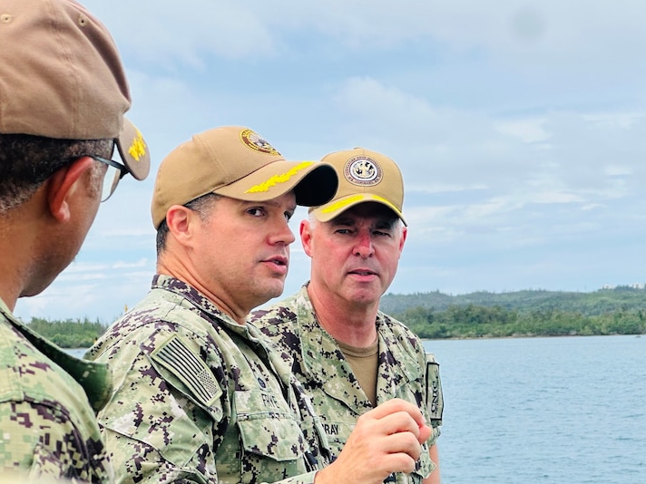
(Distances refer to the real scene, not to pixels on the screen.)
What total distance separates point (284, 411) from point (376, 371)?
166 cm

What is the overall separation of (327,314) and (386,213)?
513mm

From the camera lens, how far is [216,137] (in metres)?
3.07

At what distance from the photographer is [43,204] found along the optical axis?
4.82ft

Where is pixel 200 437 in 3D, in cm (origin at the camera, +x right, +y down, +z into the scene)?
(-30, 48, 248)

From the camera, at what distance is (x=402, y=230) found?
4635 millimetres

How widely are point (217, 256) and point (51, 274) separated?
1.40 meters

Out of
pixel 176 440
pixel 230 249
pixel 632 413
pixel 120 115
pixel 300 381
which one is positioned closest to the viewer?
pixel 120 115

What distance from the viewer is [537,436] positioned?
52.5m

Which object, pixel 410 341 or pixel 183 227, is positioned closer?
pixel 183 227

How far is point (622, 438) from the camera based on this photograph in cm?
5274

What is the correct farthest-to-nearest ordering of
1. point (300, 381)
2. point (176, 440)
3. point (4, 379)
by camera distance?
point (300, 381), point (176, 440), point (4, 379)

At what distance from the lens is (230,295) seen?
296 cm

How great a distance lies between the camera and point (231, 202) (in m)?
2.99

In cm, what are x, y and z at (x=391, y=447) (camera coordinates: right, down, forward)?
(17, 50, 244)

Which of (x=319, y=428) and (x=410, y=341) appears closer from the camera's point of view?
(x=319, y=428)

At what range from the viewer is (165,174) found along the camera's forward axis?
3061 mm

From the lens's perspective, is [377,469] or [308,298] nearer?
[377,469]

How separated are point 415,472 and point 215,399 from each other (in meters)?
2.11

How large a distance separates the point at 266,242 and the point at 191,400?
2.17 feet

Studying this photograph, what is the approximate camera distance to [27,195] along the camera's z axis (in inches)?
56.5

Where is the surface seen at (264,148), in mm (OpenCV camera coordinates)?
(-179, -288, 3105)

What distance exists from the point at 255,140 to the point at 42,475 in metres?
2.07
